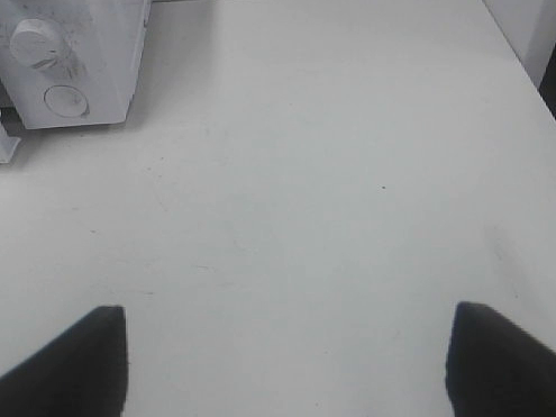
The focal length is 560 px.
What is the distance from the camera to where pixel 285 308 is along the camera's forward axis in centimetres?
40.8

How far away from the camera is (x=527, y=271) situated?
0.421 m

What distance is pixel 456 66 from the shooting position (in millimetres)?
587

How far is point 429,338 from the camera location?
388 mm

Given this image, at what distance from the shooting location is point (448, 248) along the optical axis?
1.432ft

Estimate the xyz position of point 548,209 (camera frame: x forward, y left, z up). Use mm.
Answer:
(459, -221, -1)

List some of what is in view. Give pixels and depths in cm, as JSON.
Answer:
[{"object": "microwave", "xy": [64, 29], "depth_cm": 45.0}]

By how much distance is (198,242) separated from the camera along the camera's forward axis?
452 mm

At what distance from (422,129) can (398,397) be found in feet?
0.858

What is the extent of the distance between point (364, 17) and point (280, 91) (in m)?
0.166

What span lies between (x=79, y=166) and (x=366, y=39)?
33.7cm

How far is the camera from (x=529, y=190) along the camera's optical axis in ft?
1.550

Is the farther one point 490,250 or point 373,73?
point 373,73

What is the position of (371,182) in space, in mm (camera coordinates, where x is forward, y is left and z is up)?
(486, -81, 23)

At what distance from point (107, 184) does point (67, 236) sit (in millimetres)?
60

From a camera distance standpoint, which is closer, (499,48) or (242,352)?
(242,352)

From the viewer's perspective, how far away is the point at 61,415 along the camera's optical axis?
0.089m

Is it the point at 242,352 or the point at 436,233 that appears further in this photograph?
the point at 436,233
